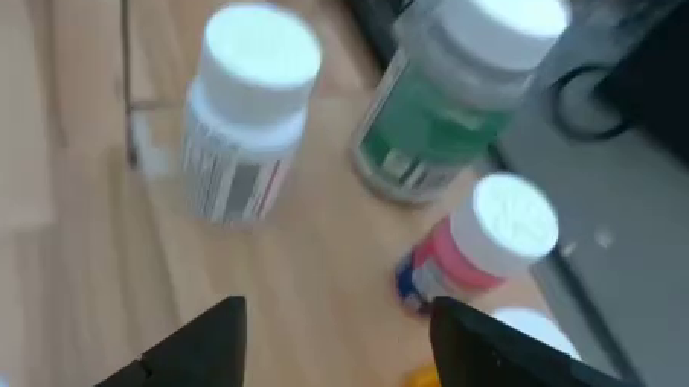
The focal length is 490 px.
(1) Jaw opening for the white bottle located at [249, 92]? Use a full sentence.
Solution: The width of the white bottle located at [249, 92] is 4.8 cm.
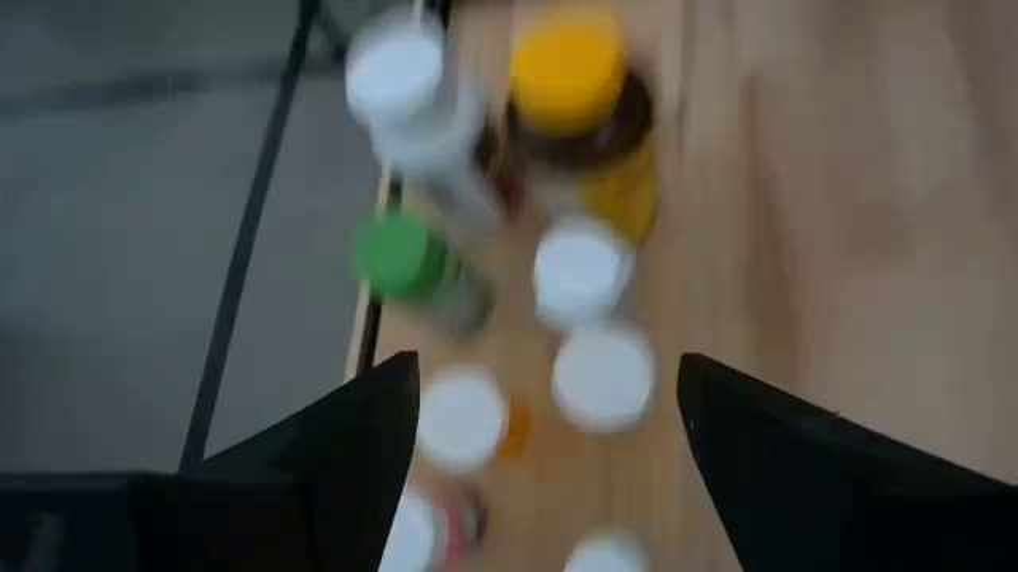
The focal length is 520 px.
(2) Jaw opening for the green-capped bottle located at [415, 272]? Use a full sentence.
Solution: The width of the green-capped bottle located at [415, 272] is 3.7 cm.
